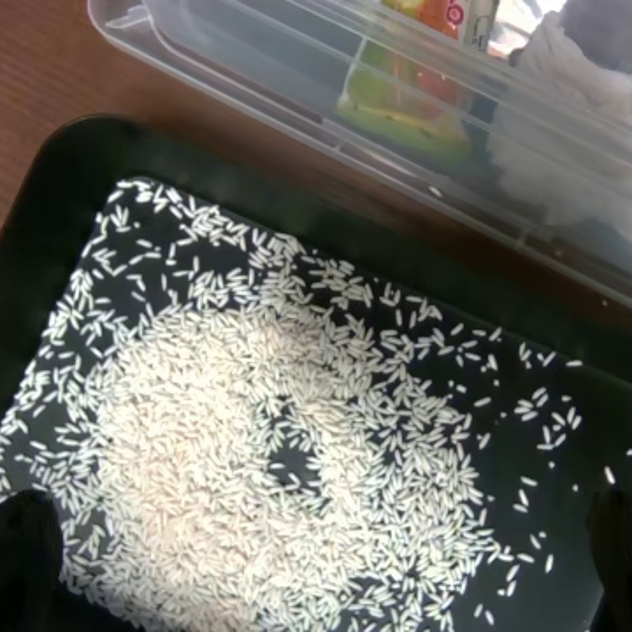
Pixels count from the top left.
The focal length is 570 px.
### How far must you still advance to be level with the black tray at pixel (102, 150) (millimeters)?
151

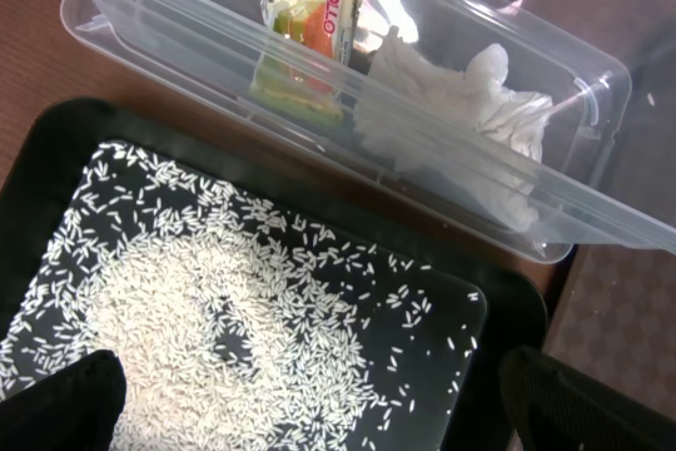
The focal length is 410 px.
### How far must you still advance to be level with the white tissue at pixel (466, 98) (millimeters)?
152

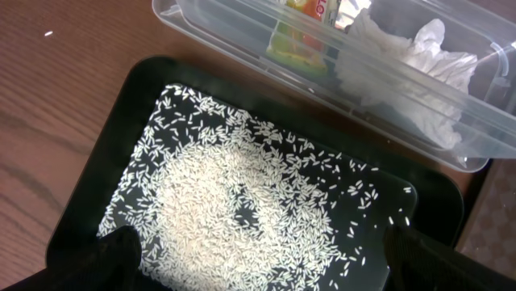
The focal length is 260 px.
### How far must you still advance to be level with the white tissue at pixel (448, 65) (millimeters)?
138

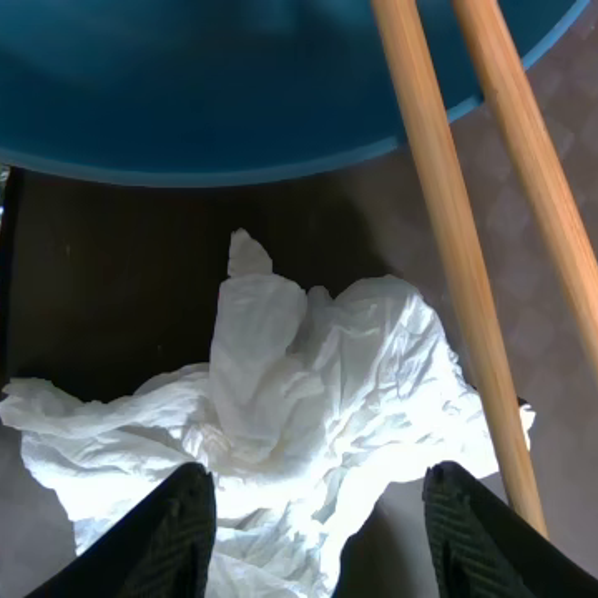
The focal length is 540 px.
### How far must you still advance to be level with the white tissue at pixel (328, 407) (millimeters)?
21

